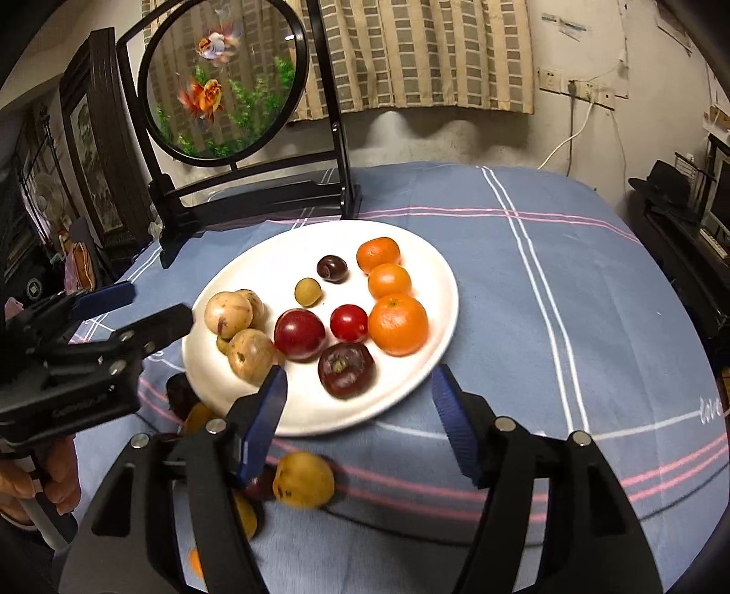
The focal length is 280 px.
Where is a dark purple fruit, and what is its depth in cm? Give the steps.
Pixel: (347, 370)
Edges: (320, 380), (373, 359)
Span in the image = sqrt((373 - 320)**2 + (380 - 359)**2) = 57 px
Real span ~ 4.0 cm
Depth = focal length * real span / span in the image = 280 * 4.0 / 57 = 19.6 cm
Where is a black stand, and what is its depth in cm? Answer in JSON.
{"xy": [224, 78], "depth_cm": 26.3}
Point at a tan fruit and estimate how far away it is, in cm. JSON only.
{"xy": [228, 315], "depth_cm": 20.1}
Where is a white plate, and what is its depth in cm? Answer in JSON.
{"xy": [274, 265], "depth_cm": 31.8}
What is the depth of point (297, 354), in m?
0.21
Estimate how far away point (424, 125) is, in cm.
81.5
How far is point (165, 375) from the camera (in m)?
0.23
